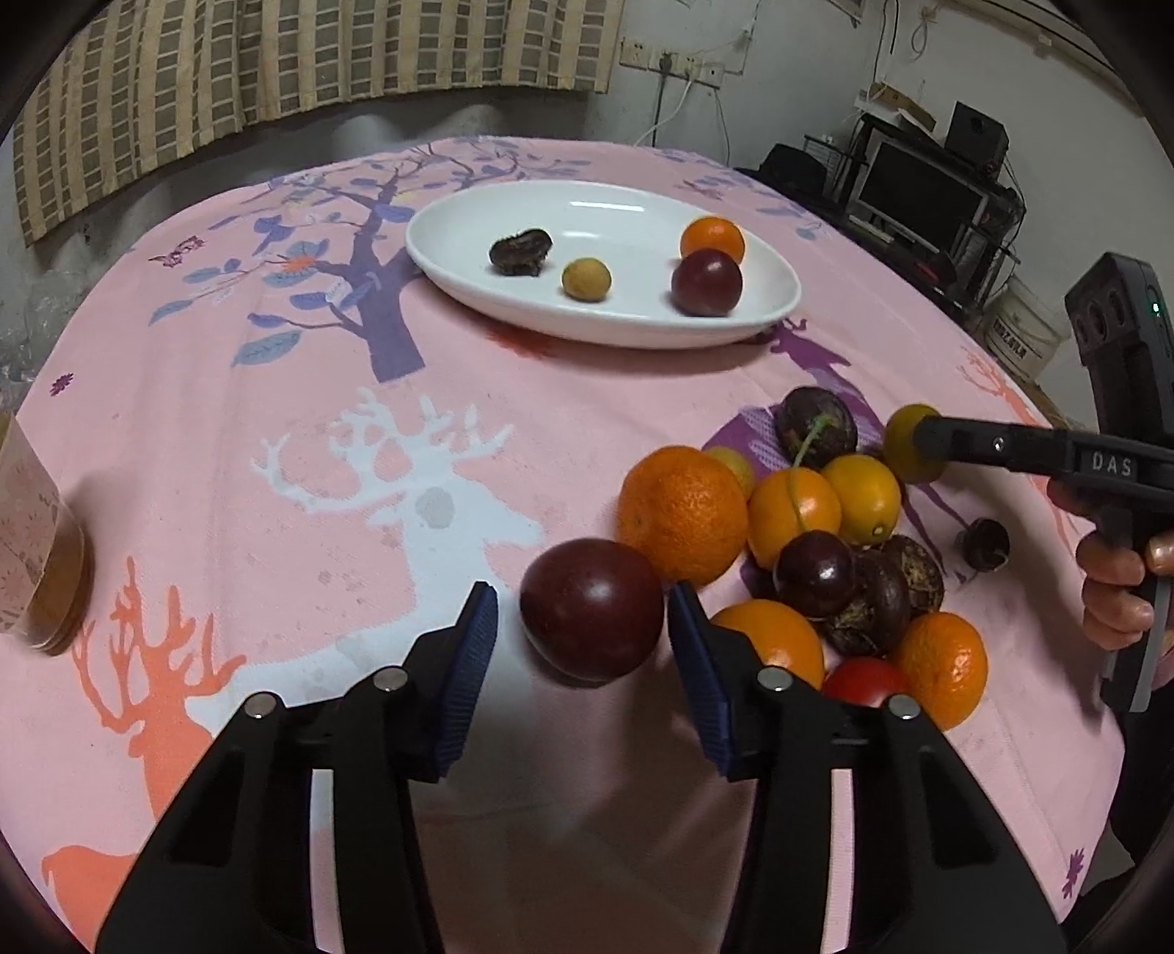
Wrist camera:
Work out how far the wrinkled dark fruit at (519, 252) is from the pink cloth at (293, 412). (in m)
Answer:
The vector from the wrinkled dark fruit at (519, 252) to the pink cloth at (293, 412) has a length of 0.153 m.
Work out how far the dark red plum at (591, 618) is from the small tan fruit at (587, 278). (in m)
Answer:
The vector from the dark red plum at (591, 618) to the small tan fruit at (587, 278) has a length of 0.185 m.
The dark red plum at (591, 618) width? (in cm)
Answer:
The width of the dark red plum at (591, 618) is 3.7 cm.
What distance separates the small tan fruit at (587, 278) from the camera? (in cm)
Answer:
The camera sees the small tan fruit at (587, 278) at a depth of 22.4 cm.
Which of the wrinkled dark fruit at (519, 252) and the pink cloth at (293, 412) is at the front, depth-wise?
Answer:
Comparing the wrinkled dark fruit at (519, 252) with the pink cloth at (293, 412), the nearer to the camera is the pink cloth.
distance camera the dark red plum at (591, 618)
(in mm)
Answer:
The z-distance from the camera to the dark red plum at (591, 618) is 105 mm.
